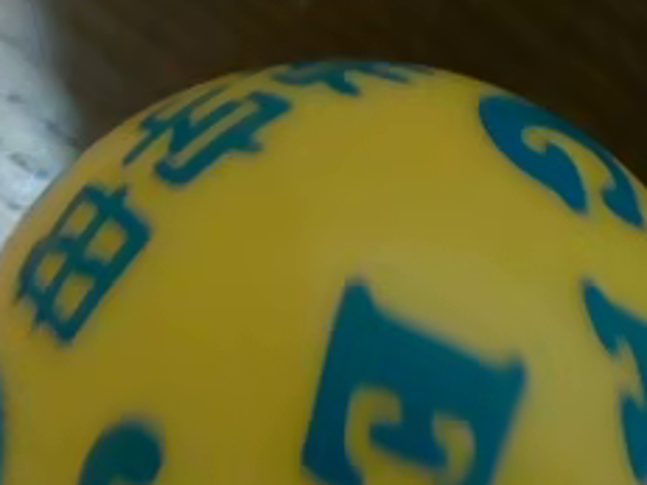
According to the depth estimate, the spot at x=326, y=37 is 3.8 in from the camera.
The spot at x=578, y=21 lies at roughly 3.6 in from the camera.
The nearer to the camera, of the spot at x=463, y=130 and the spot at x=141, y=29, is the spot at x=463, y=130.
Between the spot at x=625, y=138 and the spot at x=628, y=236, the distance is 1.5 in.
